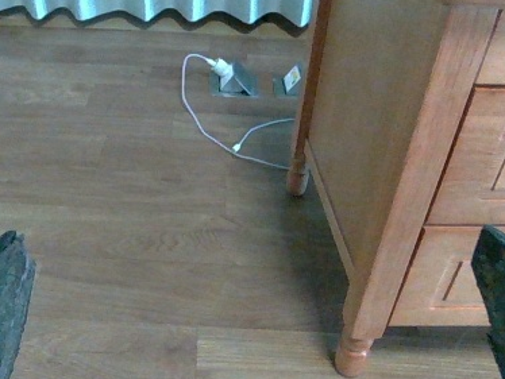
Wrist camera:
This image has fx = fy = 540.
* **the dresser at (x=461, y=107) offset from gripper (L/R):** 20.8 centimetres to the right.
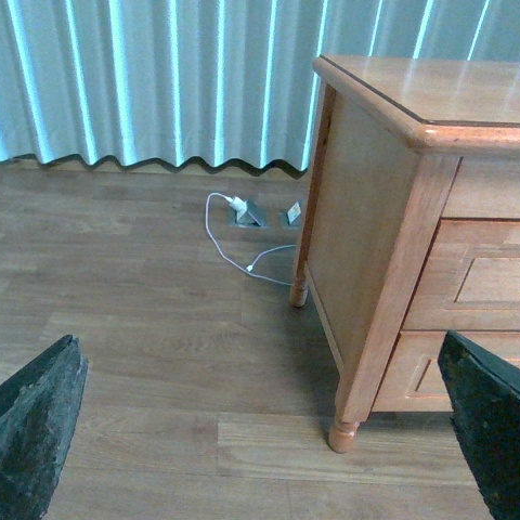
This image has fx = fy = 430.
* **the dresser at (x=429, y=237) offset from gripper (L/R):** 20.9 centimetres to the right.
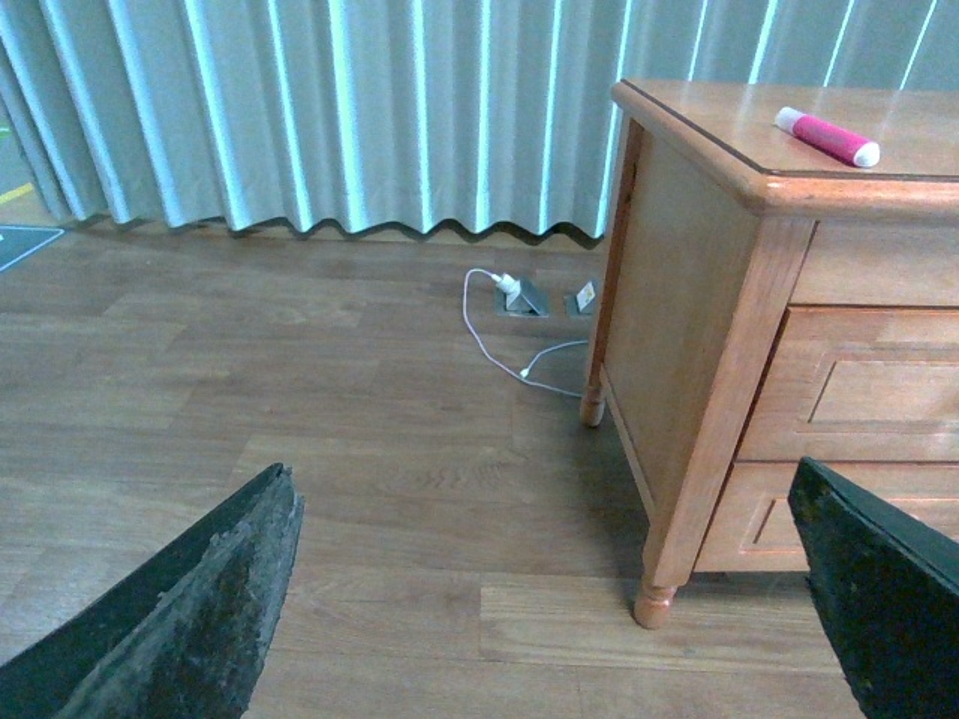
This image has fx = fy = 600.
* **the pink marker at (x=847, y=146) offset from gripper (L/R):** 23.3 centimetres to the right.
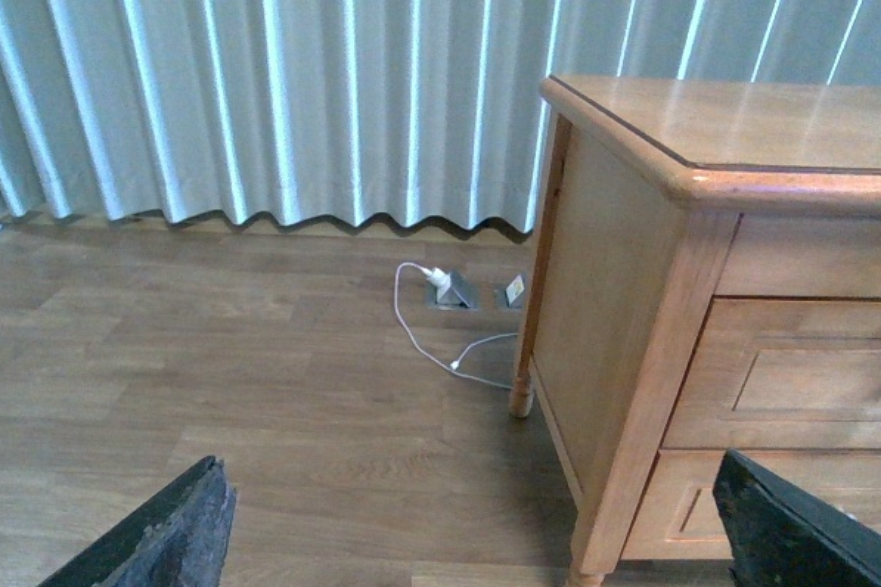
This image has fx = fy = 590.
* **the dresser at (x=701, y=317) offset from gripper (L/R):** 20.8 centimetres to the right.
